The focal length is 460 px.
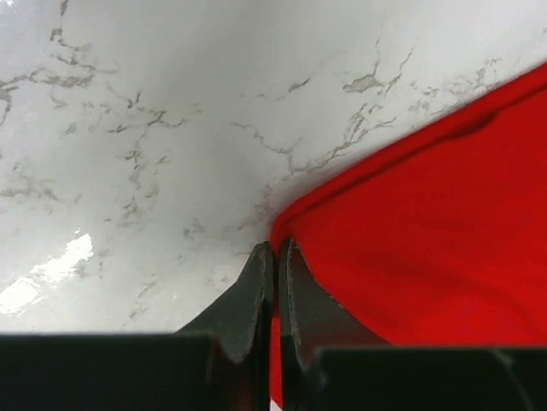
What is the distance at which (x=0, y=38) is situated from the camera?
10.8 cm

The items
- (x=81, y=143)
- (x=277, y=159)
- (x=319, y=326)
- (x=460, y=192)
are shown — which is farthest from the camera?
(x=460, y=192)

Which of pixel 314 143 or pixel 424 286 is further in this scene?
pixel 424 286

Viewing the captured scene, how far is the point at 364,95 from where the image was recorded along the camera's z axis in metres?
0.14

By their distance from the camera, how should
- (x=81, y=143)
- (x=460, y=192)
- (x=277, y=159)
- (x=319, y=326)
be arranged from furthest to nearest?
(x=460, y=192) > (x=277, y=159) > (x=81, y=143) > (x=319, y=326)

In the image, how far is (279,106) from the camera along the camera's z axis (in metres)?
0.14

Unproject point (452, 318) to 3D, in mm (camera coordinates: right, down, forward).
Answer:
(78, 49, 201)

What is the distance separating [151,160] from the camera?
5.17 inches

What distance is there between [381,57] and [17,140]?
0.11 metres

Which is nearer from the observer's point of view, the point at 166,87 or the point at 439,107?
the point at 166,87

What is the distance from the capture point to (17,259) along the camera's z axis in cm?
13.1

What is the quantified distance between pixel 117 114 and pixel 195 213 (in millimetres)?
38

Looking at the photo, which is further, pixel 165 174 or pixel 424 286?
pixel 424 286

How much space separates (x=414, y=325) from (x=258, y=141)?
110mm

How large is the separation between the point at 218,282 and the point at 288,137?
0.177ft

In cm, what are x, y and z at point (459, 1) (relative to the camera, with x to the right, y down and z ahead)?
(5.8, -6.4, 14.1)

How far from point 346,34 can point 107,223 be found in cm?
8.9

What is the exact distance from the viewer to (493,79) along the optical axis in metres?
0.16

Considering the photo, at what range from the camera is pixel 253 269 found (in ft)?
0.39

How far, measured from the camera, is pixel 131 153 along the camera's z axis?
0.13 meters

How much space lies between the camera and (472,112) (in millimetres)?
160

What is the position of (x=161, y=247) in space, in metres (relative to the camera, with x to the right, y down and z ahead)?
(-0.035, 0.013, 0.144)

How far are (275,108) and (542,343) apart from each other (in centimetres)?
19.6
